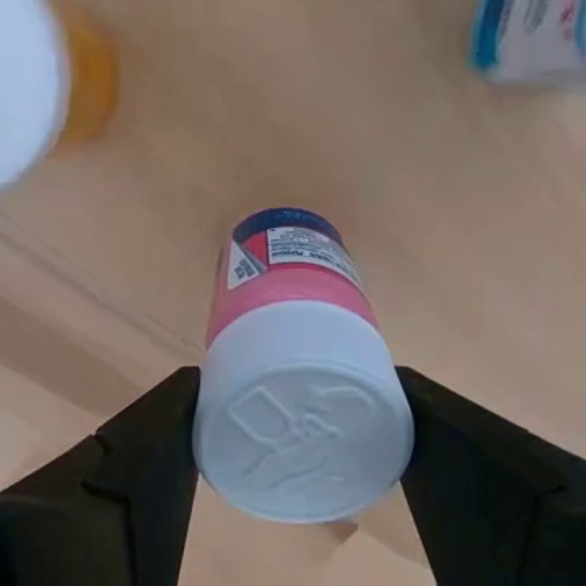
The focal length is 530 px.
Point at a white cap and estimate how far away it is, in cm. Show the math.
Pixel: (303, 432)
Edges: (303, 301), (303, 521)
Apparent size = 521 - 301 = 220 px
True size ≈ 4.0 cm
Depth = focal length * true size / apparent size = 530 * 4.0 / 220 = 9.6 cm
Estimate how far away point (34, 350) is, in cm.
22.3
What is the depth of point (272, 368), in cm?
8.4
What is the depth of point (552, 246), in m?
0.170
